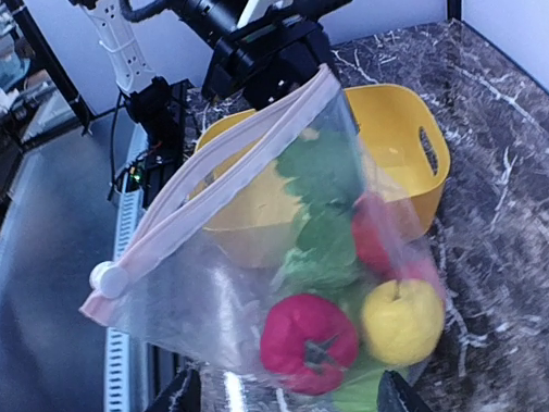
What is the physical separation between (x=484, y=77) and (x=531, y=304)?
0.469m

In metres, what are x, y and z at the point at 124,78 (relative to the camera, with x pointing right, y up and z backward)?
(-0.259, 0.217, -0.581)

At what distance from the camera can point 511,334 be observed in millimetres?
348

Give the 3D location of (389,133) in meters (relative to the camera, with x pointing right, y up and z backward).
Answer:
(0.172, 0.109, -0.534)

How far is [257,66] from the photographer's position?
21.9 centimetres

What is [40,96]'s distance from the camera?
1.127 metres

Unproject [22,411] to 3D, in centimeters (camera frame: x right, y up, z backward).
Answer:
(-39.3, -31.8, -42.6)

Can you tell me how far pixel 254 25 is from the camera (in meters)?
0.219

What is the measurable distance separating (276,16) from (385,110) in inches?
12.83

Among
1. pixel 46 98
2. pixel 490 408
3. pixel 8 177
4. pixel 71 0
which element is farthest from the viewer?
pixel 46 98

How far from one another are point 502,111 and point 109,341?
0.739 metres

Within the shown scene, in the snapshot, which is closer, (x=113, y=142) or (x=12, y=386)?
(x=12, y=386)

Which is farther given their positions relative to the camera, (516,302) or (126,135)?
(126,135)

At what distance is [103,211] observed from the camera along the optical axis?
652 mm

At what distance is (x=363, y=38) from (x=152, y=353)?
78.7cm

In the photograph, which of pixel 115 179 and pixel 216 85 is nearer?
pixel 216 85

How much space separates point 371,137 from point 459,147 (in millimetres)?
145

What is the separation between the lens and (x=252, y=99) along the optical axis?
26.5 cm

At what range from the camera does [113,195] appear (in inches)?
26.63

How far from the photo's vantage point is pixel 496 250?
0.416 metres

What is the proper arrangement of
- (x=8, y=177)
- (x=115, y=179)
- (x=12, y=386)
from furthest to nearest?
(x=8, y=177), (x=115, y=179), (x=12, y=386)

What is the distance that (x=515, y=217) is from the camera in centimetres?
43.3

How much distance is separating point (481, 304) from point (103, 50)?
0.910 meters
